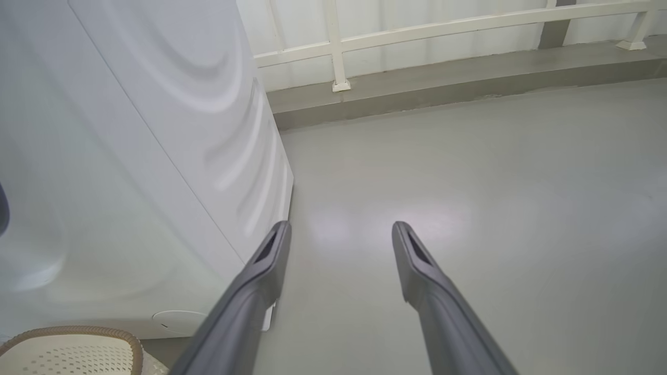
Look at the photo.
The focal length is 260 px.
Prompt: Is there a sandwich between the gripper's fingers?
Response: No, there is nothing between the gripper's fingers.

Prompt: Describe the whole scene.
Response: Two dark grey gripper fingers reach over a smooth, shiny grey floor. On the left is a large white appliance with wavy ridges on its side, and part of a beige basket with small holes shows in the bottom left corner. A white railing stands on a low grey ledge at the back.

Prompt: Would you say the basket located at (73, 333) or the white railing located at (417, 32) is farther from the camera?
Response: the white railing

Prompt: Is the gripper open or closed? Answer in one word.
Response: Open

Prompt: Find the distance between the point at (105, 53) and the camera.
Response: 0.184 m

